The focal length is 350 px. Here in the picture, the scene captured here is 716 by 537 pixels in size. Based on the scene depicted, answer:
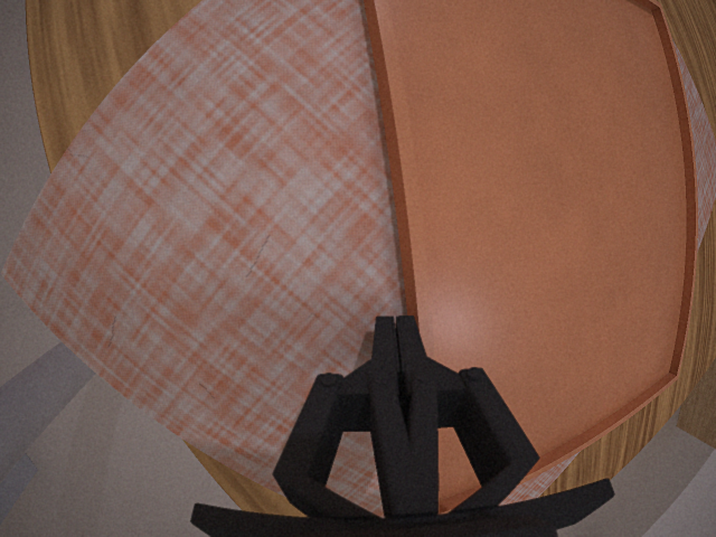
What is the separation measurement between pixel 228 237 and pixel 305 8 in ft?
0.31

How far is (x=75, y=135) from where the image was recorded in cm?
9.6

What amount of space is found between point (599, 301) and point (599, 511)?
2.66 m

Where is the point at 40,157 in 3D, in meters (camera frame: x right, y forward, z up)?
(-0.869, 0.638, 0.305)

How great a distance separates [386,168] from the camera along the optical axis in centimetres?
12.5

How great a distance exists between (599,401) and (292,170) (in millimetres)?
225

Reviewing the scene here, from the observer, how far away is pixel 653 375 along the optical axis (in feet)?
0.64

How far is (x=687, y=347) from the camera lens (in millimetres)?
213

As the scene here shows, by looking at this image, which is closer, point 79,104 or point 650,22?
point 79,104

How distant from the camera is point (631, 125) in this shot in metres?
0.15

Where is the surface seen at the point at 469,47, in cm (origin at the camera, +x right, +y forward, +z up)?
(4.7, 12.1, 9.3)

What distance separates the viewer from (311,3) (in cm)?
10.7

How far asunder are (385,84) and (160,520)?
1.44 m

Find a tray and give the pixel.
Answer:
(542, 206)

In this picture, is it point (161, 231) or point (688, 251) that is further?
point (688, 251)

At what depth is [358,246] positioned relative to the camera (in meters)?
0.13

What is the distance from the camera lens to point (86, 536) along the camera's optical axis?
2.701 ft

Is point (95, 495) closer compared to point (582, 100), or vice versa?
point (582, 100)
